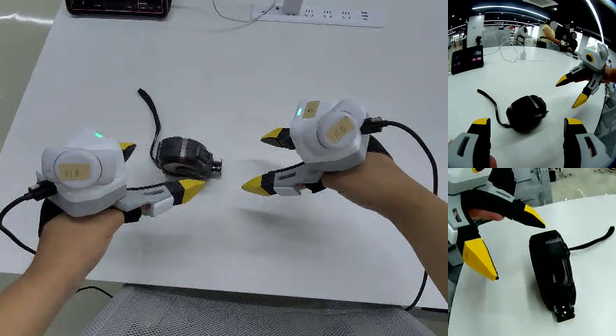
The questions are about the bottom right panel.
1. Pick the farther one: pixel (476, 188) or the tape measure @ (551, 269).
pixel (476, 188)
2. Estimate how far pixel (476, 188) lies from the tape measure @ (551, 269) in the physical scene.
15.9 cm
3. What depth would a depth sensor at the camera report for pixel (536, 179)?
113.1 cm
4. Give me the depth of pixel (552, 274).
18.3 cm
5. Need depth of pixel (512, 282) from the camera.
27.1 cm
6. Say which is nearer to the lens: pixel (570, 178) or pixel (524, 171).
pixel (524, 171)
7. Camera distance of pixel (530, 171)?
116.9 cm
